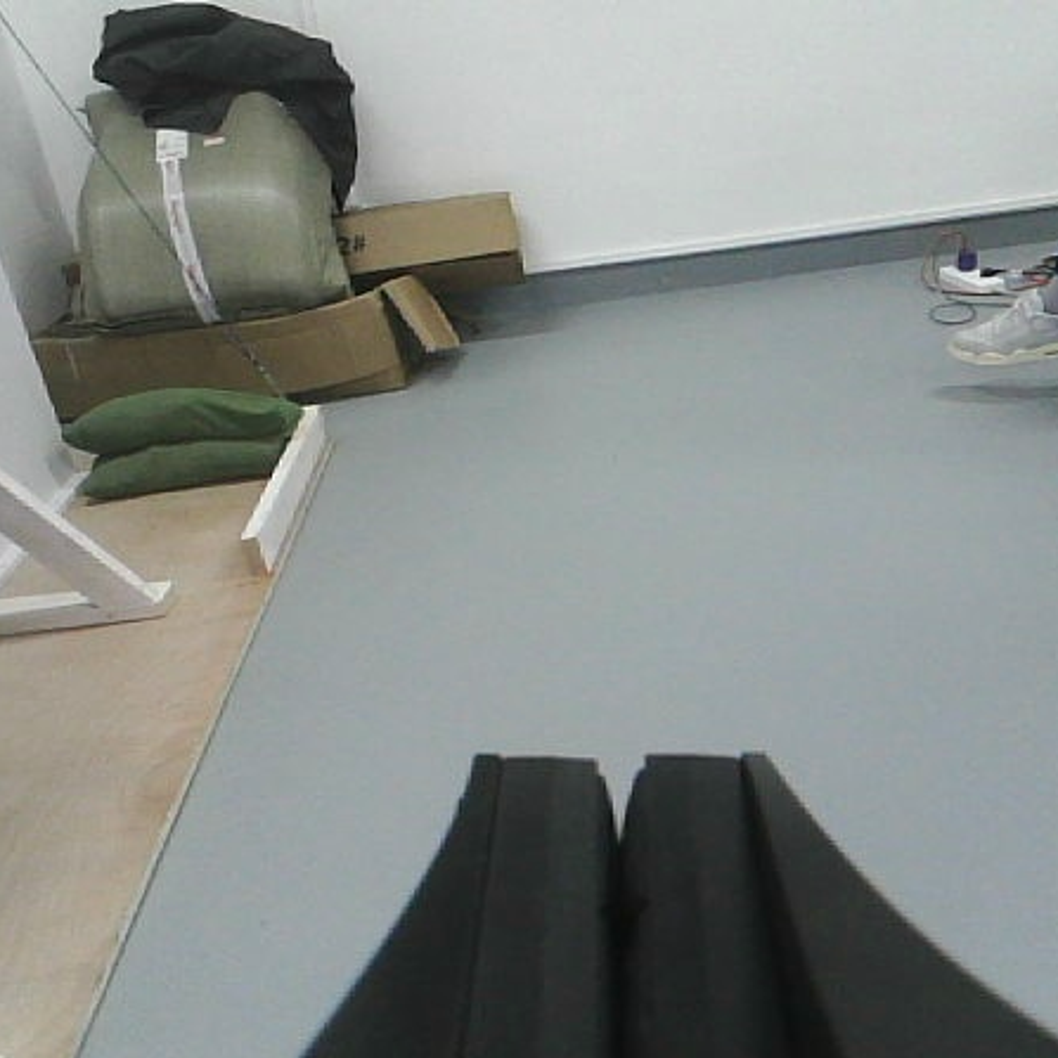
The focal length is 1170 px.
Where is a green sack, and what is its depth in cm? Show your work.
Location: (128, 424)
Opposite edges: (64, 429), (297, 406)
Apparent size = sqrt((297 - 64)^2 + (429 - 406)^2) = 234 px
Actual size ≈ 47.5 cm
Depth = focal length * actual size / apparent size = 1170 * 47.5 / 234 = 237.5 cm
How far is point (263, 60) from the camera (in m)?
2.863
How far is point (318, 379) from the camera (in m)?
2.894
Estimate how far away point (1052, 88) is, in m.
3.233
